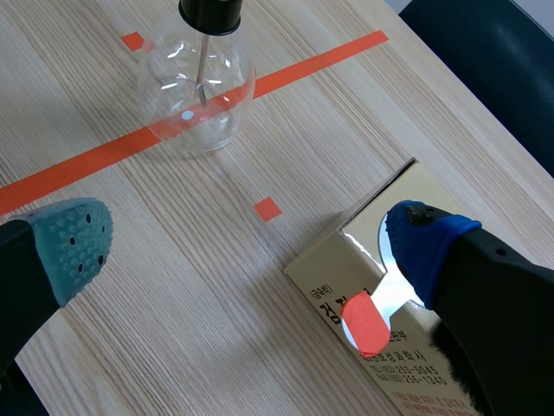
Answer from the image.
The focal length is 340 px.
The distance between the lens and pixel (156, 360) is twenty-three centimetres.
Pixel (160, 227) is at a depth of twenty-seven centimetres.
Pixel (258, 282) has a depth from the camera of twenty-eight centimetres.
The distance from the camera to pixel (216, 256) is twenty-eight centimetres.
In camera coordinates, pixel (78, 243) has a depth of nine centimetres.
From the lens, pixel (412, 246) is about ten centimetres away.
The range from the camera to pixel (67, 111) is twenty-nine centimetres.
